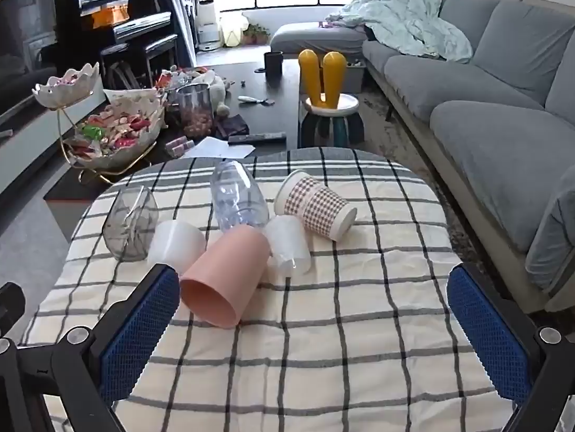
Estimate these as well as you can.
What would the white cup at <283, 230> measure tip to tip? [centimetres] Round it.
Answer:
7
For the white cup at <283, 230>, is its width over 2.1 centimetres? Write 1 for yes and 0 for no.
Answer:
1
Tell me which of the pink cup at <219, 285> and the checked paper cup at <324, 212> is more distant from the lens.
Answer:
checked paper cup
i need the depth for the checked cloth at <348, 382>
[centimetres] Round it.
Answer:
26
